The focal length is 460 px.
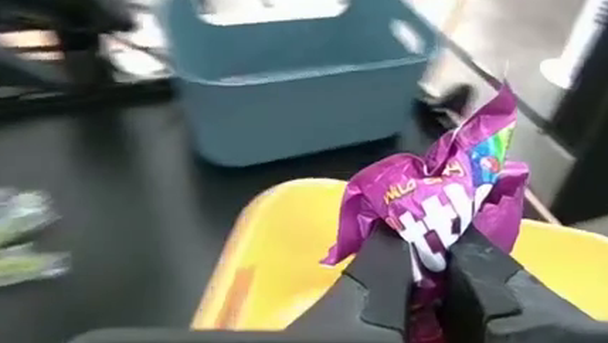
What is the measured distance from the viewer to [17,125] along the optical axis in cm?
52.2

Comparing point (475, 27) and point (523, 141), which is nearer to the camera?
point (523, 141)

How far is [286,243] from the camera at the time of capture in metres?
0.33

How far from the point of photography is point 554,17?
2.79m

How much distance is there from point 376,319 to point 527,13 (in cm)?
329.5

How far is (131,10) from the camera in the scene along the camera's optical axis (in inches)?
12.15

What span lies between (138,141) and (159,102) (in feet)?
0.23

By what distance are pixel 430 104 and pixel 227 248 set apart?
11.63 inches

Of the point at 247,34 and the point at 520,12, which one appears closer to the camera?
the point at 247,34

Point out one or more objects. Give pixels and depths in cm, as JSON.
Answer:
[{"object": "yellow bin", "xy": [260, 248], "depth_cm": 30.5}]

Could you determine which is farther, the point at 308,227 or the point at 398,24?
the point at 398,24

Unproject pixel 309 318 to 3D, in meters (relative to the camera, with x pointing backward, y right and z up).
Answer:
(-0.063, 0.001, -0.020)

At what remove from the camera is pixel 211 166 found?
0.49 m

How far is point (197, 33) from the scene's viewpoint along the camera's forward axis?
0.54 m

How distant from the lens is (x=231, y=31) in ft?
1.82

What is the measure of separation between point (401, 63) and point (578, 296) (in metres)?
0.26

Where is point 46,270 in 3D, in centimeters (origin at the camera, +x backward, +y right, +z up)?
(-39.7, -20.3, -7.8)

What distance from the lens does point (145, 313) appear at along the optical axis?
0.37 m
